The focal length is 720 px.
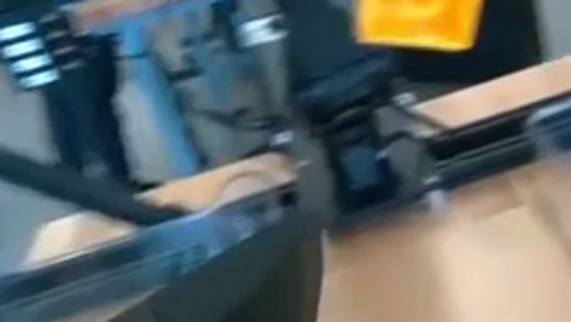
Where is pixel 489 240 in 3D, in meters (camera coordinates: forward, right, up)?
(0.550, 0.161, -0.063)

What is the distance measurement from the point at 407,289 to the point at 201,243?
187 millimetres

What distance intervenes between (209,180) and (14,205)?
221.9cm

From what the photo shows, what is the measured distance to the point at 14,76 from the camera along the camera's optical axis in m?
1.978

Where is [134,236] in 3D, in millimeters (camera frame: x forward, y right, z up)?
(645, -122, -63)

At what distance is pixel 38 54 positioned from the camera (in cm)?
195.3

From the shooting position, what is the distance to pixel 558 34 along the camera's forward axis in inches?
113.23

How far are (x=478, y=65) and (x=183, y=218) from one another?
2100 millimetres

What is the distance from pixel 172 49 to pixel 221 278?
75.03 inches

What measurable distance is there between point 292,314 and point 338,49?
1.642 feet

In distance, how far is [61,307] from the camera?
660mm

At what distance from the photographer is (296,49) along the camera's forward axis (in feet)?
1.937

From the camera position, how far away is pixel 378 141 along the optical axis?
0.618 meters

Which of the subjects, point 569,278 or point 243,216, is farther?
point 243,216

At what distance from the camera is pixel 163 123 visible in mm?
1974

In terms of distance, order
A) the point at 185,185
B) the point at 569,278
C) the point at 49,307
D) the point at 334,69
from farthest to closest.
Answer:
1. the point at 185,185
2. the point at 49,307
3. the point at 334,69
4. the point at 569,278

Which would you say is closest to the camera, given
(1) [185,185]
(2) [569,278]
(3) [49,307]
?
(2) [569,278]

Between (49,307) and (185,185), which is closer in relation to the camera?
(49,307)

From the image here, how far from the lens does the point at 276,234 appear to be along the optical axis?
10.3 centimetres

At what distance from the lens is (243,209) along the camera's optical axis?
2.066 ft

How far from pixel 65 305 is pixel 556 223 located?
1.368ft

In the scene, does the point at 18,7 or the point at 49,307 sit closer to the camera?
the point at 49,307

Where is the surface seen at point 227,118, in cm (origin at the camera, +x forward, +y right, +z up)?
(226.8, -16.3, 13.1)
